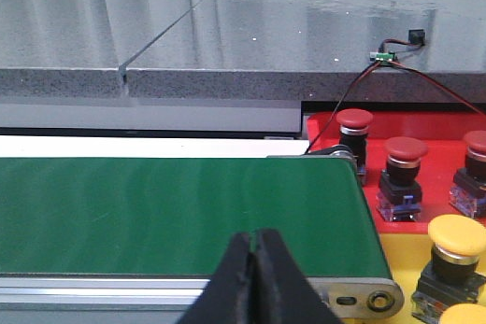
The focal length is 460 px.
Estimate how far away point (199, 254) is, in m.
0.295
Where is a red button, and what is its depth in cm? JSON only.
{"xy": [402, 147], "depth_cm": 40.4}
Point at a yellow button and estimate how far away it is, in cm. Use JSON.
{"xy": [460, 235], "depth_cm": 29.4}
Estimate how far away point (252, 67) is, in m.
0.571
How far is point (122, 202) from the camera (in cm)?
35.0
